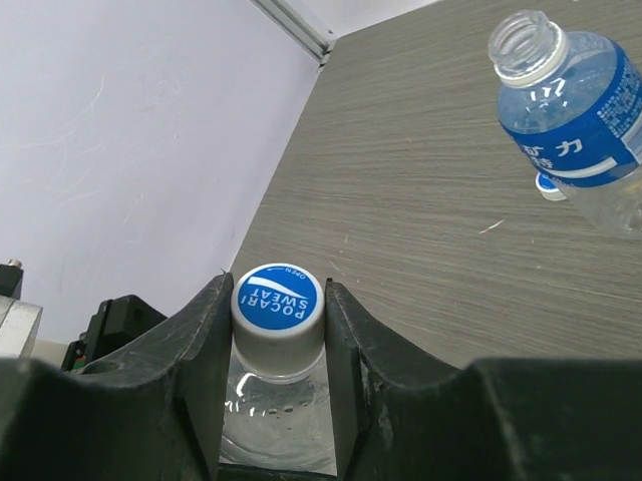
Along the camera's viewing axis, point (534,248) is 15 inches out.
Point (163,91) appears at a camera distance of 27 inches.
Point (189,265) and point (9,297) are 25 inches apart.
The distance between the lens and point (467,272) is 16 inches.
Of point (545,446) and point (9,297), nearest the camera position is point (545,446).
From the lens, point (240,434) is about 6 inches away.
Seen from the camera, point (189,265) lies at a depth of 30 inches.
